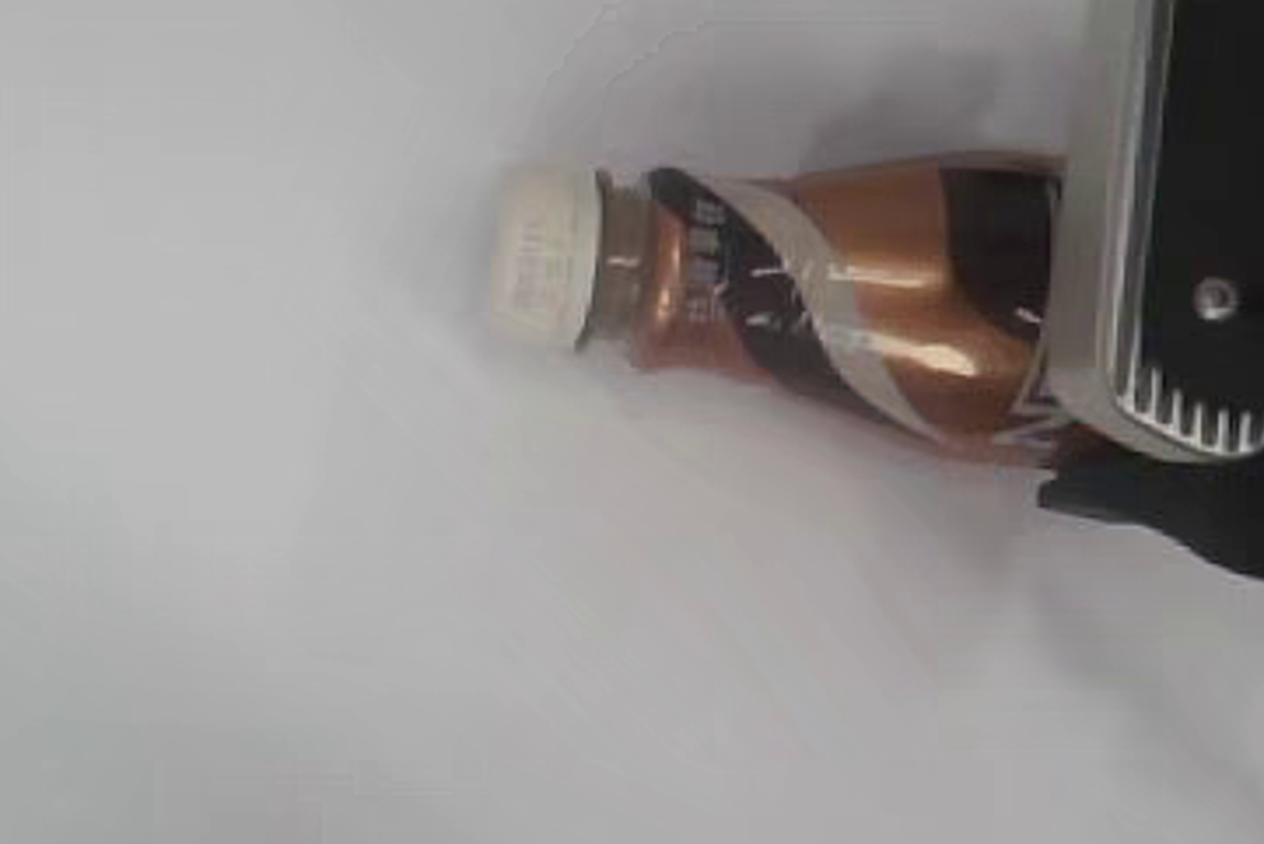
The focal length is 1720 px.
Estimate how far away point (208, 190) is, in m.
0.332
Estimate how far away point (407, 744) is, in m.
0.347
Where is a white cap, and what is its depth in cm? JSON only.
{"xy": [547, 222], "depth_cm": 30.8}
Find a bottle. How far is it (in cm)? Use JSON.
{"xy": [884, 292], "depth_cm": 30.8}
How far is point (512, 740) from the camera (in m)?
0.351
